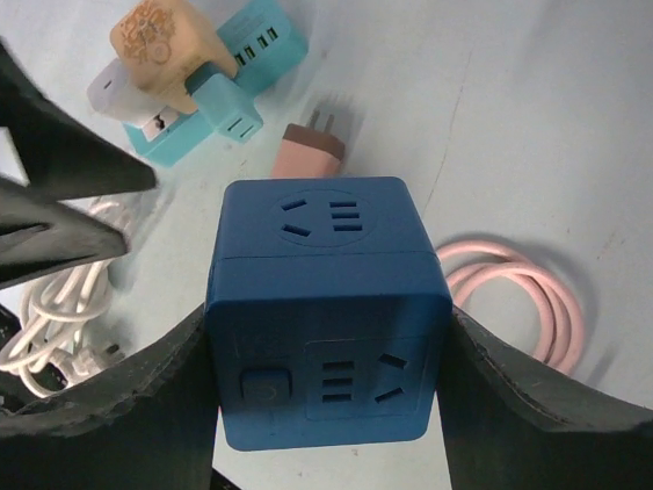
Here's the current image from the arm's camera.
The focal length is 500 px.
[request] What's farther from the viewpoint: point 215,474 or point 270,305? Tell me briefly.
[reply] Point 215,474 is deeper.
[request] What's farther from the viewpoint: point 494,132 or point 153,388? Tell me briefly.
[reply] Point 494,132 is deeper.
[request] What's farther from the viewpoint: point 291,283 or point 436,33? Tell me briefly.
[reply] Point 436,33 is deeper.
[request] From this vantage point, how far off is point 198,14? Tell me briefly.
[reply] 34.8 centimeters.
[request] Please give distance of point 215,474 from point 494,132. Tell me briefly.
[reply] My estimate is 32.1 centimeters.
